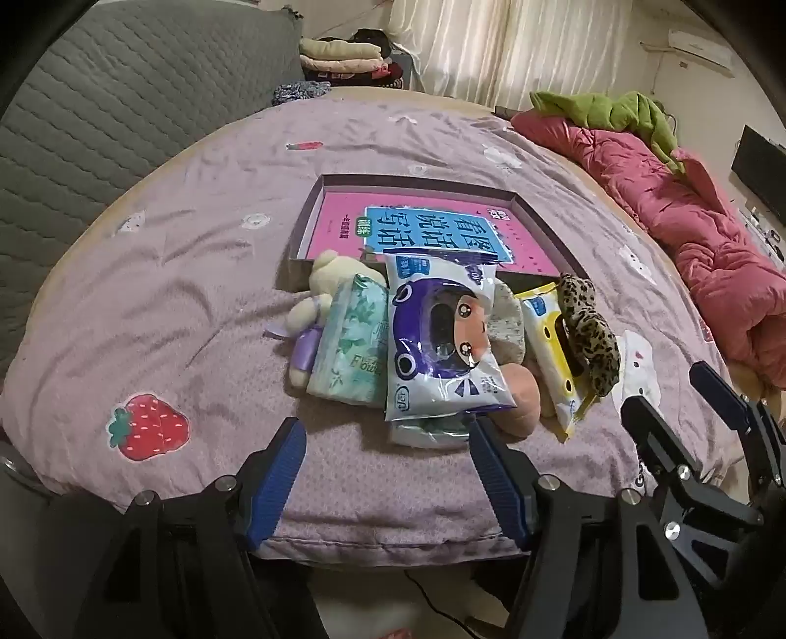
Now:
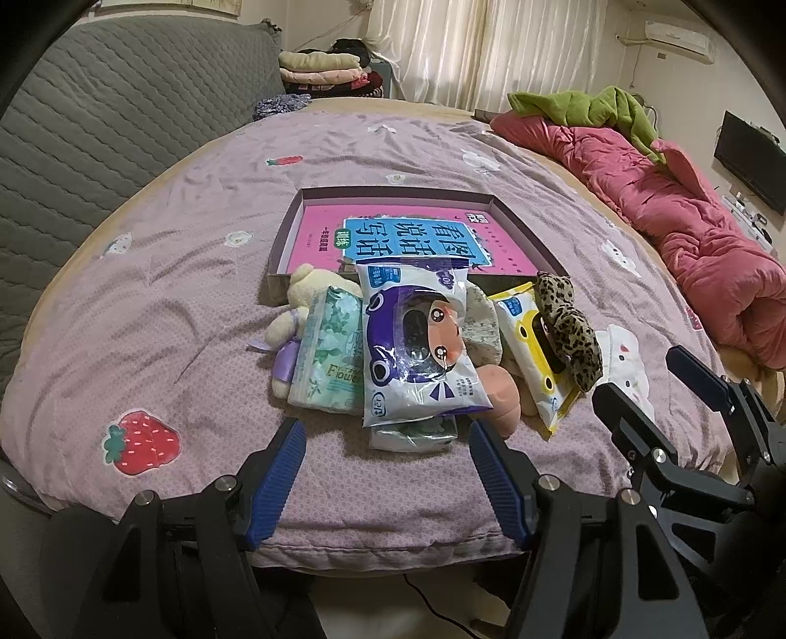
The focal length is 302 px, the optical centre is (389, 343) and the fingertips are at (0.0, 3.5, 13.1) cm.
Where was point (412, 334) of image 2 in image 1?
[438, 328]
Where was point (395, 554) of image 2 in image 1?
[405, 551]
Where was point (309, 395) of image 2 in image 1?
[330, 386]
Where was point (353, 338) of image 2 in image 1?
[378, 329]
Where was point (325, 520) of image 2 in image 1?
[339, 515]
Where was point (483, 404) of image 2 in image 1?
[506, 402]
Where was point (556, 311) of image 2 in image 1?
[578, 314]
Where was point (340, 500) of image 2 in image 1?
[355, 494]
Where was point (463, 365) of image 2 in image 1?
[487, 363]
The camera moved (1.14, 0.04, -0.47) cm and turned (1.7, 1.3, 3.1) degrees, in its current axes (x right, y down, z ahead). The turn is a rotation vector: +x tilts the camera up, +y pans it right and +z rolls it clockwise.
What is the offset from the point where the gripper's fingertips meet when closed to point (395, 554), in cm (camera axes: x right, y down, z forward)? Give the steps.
Same point in image 1: (405, 551)
Lens distortion: too large to triangulate
Depth ≈ 16.9 cm
Right of the camera ≈ 0.4 cm
Down from the camera ≈ 14.4 cm
From the fingertips = (right, down, depth) - fingertips = (0.4, 14.4, 16.9) - (0.0, 3.5, 13.1) = (0.4, 10.9, 3.8) cm
Is that point where the fingertips would close? no
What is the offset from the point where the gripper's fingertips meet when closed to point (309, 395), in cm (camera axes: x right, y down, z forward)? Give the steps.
Same point in image 1: (330, 386)
Lens distortion: too large to triangulate
Depth ≈ 17.1 cm
Right of the camera ≈ -4.7 cm
Down from the camera ≈ 3.1 cm
From the fingertips = (right, down, depth) - fingertips = (-4.7, 3.1, 17.1) - (0.0, 3.5, 13.1) = (-4.7, -0.4, 4.0) cm
Is that point where the fingertips would close? no
